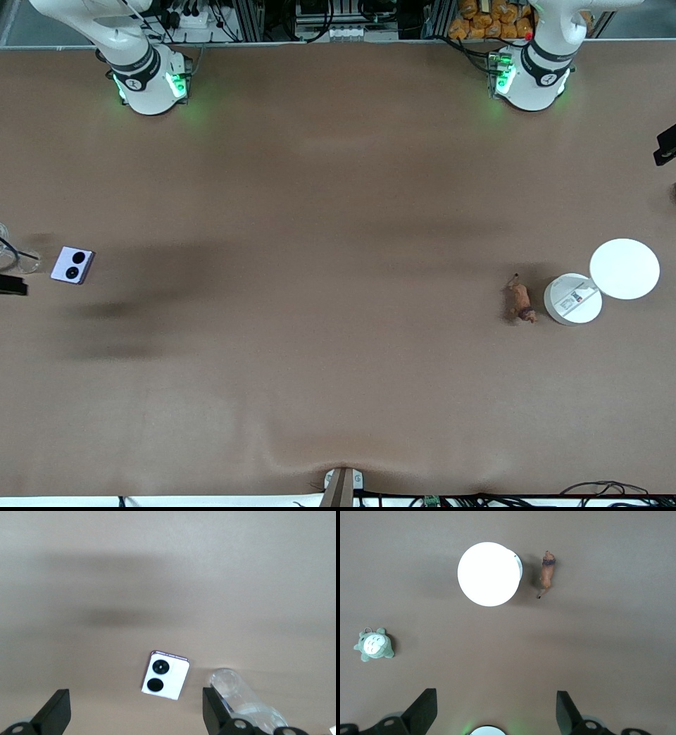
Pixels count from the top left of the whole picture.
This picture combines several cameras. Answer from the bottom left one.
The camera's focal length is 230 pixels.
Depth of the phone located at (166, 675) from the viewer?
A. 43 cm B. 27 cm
A.
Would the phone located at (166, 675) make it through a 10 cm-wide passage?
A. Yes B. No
A.
